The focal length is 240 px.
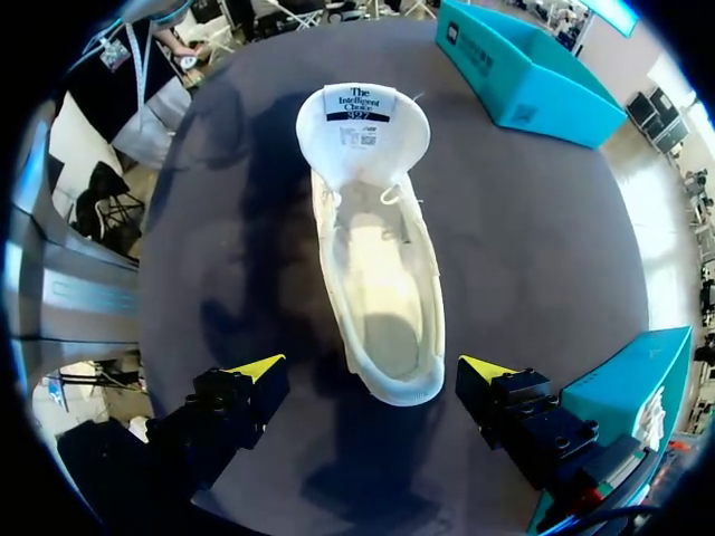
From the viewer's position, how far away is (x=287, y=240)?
25.9cm

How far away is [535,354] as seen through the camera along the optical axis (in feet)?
0.740

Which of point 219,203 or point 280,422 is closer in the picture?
point 280,422

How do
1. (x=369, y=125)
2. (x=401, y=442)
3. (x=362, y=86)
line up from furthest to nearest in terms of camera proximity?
(x=401, y=442)
(x=369, y=125)
(x=362, y=86)

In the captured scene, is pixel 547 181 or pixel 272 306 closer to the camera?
pixel 272 306

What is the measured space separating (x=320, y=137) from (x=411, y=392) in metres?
0.156

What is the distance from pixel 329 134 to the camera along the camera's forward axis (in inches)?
4.71

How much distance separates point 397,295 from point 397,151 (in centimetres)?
14.5

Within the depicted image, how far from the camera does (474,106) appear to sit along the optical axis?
298mm

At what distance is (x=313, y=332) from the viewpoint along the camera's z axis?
23.9cm

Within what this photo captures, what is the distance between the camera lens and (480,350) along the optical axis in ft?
0.757

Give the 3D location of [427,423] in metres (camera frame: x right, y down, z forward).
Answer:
(0.060, 0.165, 0.217)

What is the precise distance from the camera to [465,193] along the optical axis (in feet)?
0.870

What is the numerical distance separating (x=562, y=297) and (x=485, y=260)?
13.1 cm

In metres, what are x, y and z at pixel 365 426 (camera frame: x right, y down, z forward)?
(-0.008, 0.165, 0.219)

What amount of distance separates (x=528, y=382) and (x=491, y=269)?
204mm

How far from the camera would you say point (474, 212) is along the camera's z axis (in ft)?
0.853

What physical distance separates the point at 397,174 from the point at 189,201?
33.9 cm

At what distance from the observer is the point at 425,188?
26.7 cm

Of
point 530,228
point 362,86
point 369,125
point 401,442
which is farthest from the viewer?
point 530,228

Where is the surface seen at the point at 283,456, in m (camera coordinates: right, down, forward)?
(-0.111, 0.224, 0.210)

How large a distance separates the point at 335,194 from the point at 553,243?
0.946 ft

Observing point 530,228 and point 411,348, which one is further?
point 530,228
